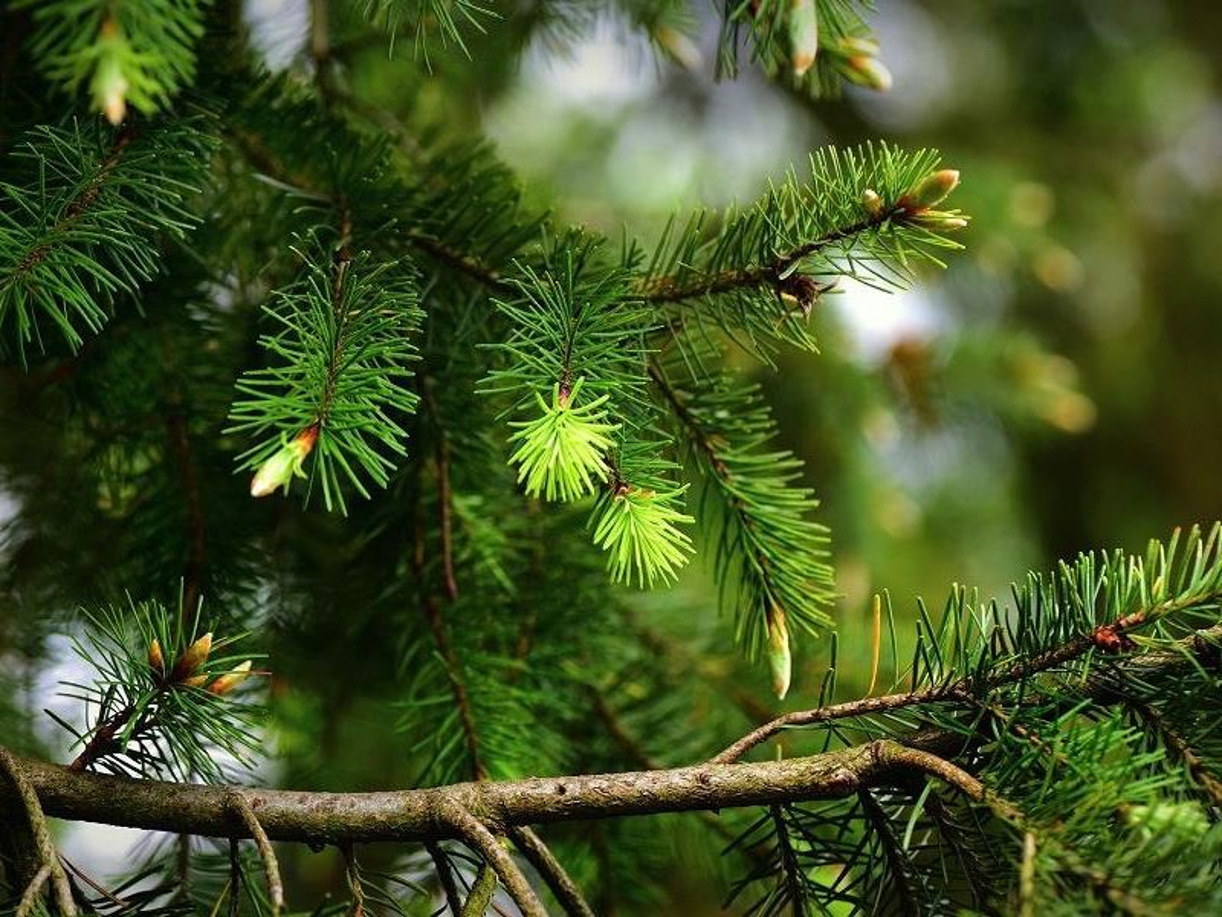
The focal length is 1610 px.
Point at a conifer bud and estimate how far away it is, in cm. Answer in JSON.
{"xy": [110, 74], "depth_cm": 38.7}
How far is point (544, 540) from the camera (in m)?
0.607
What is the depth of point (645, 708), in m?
0.633
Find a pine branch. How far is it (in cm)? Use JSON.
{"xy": [753, 518], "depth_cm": 49.5}
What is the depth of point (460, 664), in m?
0.554
